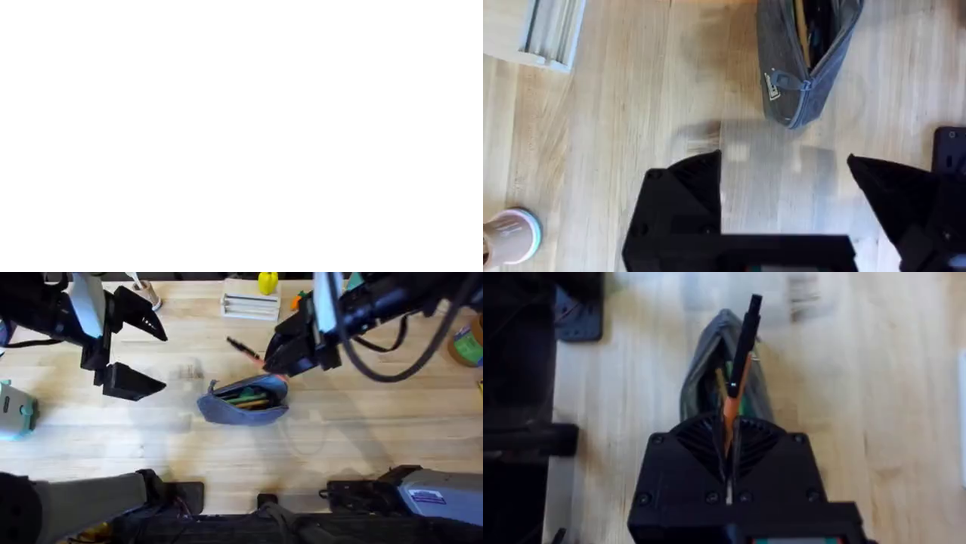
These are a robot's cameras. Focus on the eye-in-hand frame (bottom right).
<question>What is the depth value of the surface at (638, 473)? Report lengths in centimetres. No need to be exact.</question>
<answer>Estimated at 39cm.</answer>
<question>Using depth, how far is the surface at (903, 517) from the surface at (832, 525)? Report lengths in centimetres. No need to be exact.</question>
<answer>Approximately 35cm.</answer>
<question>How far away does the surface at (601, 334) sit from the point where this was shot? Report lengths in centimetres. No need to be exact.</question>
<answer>Roughly 43cm.</answer>
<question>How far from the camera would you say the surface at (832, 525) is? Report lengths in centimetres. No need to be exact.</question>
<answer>Maybe 10cm.</answer>
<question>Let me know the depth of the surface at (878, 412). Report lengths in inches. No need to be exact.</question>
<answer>It's 15in away.</answer>
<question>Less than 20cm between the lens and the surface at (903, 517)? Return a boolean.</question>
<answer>False</answer>
